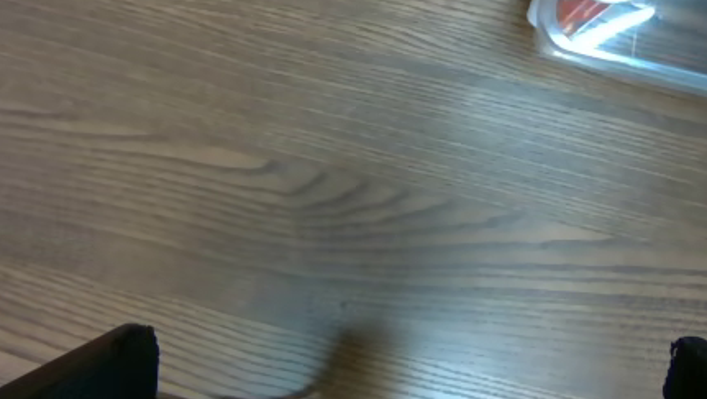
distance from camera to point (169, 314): 42.6 cm
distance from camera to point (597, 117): 35.3 cm
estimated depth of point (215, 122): 39.9 cm
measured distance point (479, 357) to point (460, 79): 20.2 cm
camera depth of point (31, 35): 41.5 cm
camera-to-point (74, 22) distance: 40.7 cm
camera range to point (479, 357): 39.0 cm
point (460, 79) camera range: 36.5 cm
